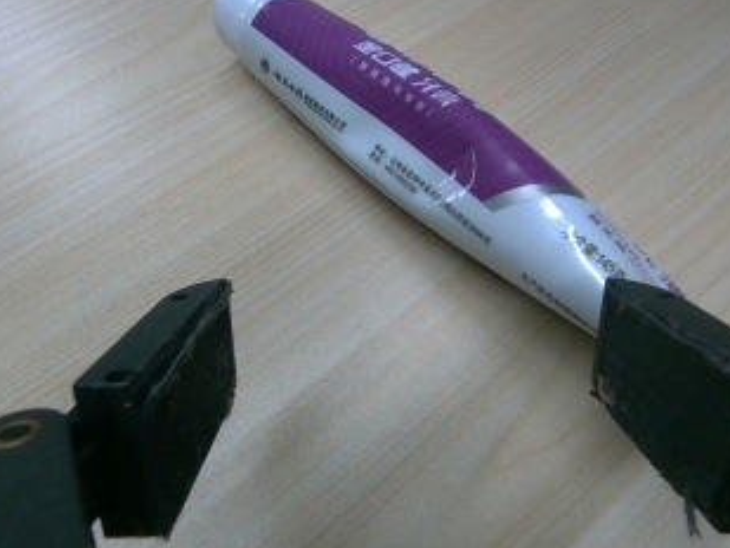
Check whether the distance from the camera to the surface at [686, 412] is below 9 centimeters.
yep
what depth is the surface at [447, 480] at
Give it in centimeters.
The camera is 11.8 centimeters from the surface at [447, 480].
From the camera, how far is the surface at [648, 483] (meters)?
Close to 0.116 meters.
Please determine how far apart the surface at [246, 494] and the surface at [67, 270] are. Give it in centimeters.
My estimate is 8.4 centimeters.
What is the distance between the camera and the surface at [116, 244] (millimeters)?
Maybe 153 millimeters.
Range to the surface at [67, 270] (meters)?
Close to 0.149 meters.
